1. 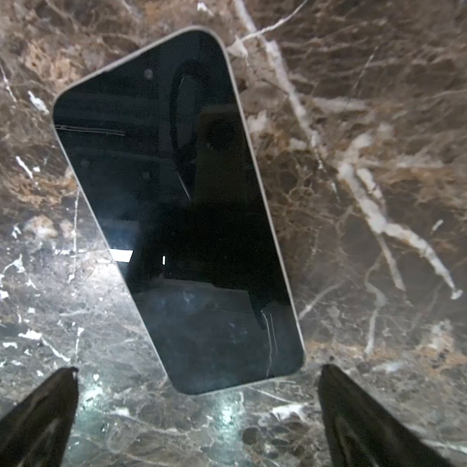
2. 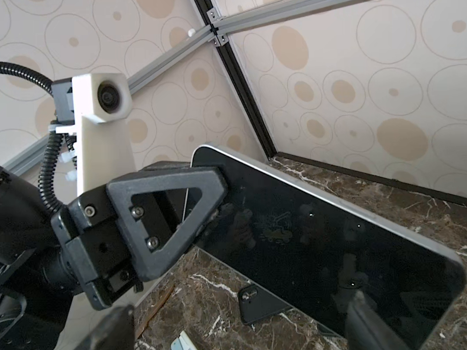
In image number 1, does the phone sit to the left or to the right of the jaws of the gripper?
left
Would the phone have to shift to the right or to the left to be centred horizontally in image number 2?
left
